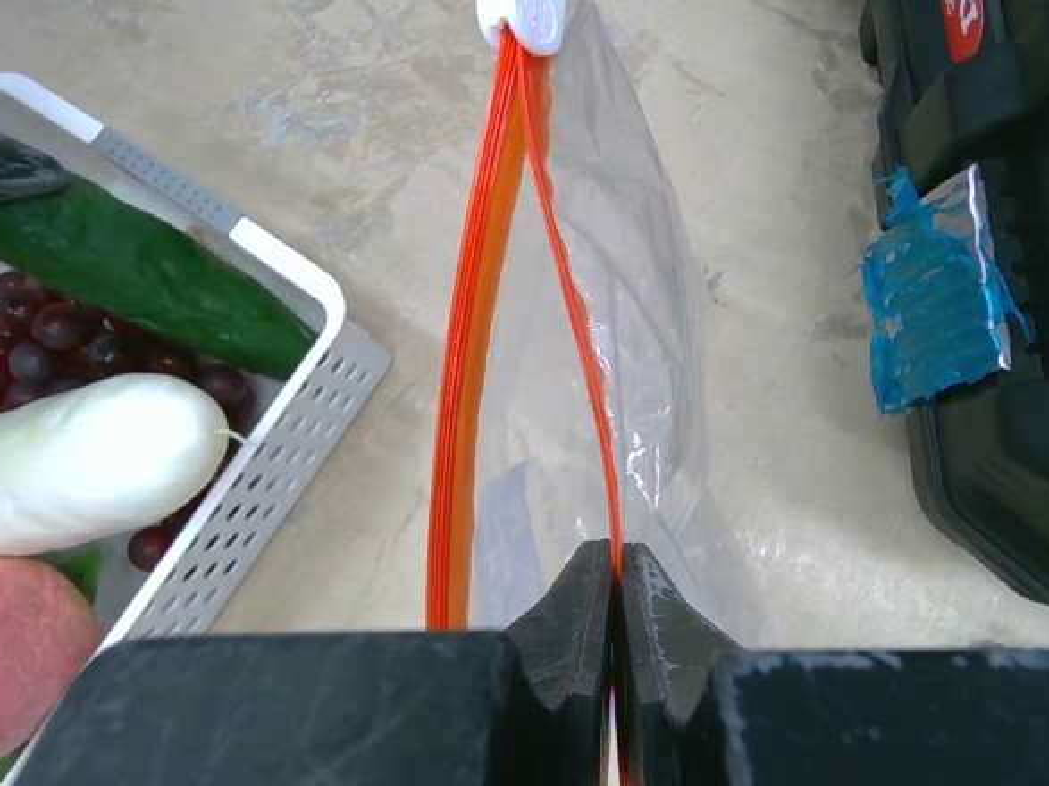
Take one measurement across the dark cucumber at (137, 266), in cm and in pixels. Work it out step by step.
Actual span ≈ 3.9 cm
Endpoints: (113, 311), (162, 221)
Apparent span = √((162 - 113)² + (311 - 221)²) = 102 px
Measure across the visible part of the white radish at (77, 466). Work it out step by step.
Actual span ≈ 5.3 cm
Endpoints: (55, 397), (100, 538)
Apparent span = √((100 - 55)² + (538 - 397)²) = 148 px
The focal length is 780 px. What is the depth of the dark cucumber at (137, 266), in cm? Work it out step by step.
Depth = focal length × actual span / apparent span = 780 × 3.9 / 102 = 29.8 cm
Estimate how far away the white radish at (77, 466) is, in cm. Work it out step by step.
Depth = focal length × actual span / apparent span = 780 × 5.3 / 148 = 27.9 cm
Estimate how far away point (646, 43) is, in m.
0.417
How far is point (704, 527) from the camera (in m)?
0.363
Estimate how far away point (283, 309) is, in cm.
33.9
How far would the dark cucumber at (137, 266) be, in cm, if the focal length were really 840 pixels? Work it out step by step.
Depth = focal length × actual span / apparent span = 840 × 3.9 / 102 = 32.1 cm
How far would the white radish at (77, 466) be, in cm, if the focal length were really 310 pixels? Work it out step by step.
Depth = focal length × actual span / apparent span = 310 × 5.3 / 148 = 11.1 cm
